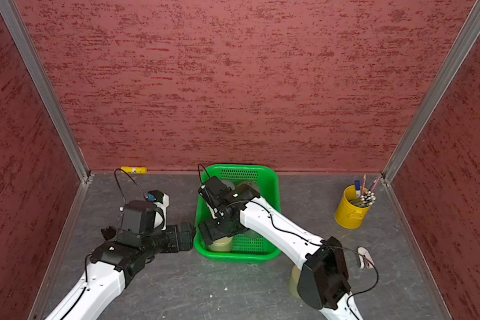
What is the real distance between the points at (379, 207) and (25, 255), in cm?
115.6
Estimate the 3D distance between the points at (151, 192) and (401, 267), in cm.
79.8
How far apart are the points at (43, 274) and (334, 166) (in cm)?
110.1
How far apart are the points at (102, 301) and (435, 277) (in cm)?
100.7
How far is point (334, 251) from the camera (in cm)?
60.5
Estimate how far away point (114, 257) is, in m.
0.57
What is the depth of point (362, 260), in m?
0.97
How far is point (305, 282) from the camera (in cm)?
60.9
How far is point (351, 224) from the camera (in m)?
1.08
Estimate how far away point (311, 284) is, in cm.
59.6
